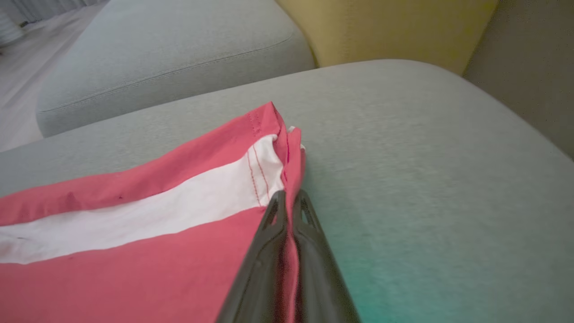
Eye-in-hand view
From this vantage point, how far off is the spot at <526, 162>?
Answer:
Maybe 165 mm.
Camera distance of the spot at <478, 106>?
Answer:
The depth is 212 mm.
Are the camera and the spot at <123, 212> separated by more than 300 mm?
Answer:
No
